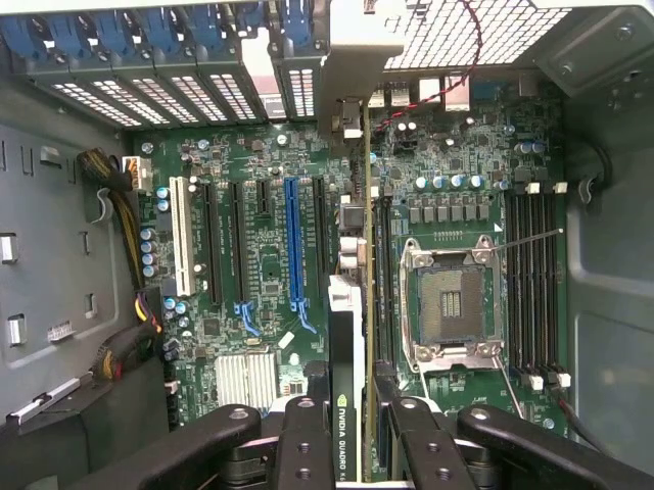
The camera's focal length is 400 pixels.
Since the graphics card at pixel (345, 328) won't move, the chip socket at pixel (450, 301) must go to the left in the image to meet it.
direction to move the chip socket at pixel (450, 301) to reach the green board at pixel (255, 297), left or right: left
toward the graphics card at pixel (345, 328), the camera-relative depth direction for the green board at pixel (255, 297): closer
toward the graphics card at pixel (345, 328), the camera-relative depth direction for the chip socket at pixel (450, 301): closer
